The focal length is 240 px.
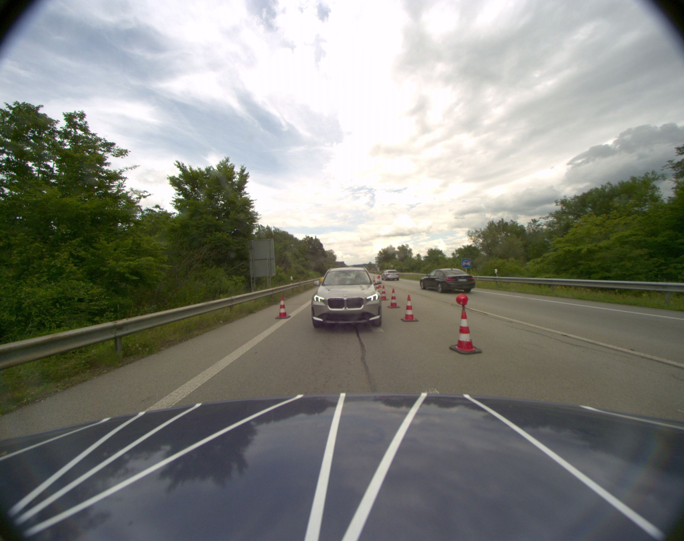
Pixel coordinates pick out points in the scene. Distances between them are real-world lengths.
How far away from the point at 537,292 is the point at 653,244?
20.9 ft

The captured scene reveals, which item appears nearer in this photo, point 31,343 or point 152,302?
point 31,343

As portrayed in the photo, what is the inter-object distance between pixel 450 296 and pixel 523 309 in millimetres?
4831

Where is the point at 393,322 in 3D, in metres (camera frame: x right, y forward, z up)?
(1.58, 7.48, -1.53)

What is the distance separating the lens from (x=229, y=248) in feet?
46.9

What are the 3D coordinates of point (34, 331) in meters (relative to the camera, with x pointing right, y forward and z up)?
(-6.19, 4.82, -1.16)

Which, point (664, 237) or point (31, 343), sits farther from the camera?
point (664, 237)

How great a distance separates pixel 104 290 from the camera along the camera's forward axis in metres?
6.70

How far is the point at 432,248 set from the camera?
217ft

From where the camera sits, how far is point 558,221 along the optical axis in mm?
51450

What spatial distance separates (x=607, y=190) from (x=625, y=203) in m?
60.1

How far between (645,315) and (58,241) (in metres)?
18.1

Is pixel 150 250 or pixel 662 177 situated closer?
pixel 150 250

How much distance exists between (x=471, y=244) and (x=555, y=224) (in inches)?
903

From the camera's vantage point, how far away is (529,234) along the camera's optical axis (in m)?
60.3

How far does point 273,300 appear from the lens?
12453 mm

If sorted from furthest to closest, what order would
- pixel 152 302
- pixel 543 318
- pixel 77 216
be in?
pixel 152 302
pixel 543 318
pixel 77 216

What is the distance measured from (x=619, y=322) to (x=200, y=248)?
18475 mm

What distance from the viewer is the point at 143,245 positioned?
24.6 ft

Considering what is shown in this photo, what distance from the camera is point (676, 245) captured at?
12076 mm

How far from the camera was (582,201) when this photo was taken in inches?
2355

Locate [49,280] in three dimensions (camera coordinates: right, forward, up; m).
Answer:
(-6.94, 5.67, -0.17)

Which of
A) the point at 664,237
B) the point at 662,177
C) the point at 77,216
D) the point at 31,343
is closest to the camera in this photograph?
the point at 31,343
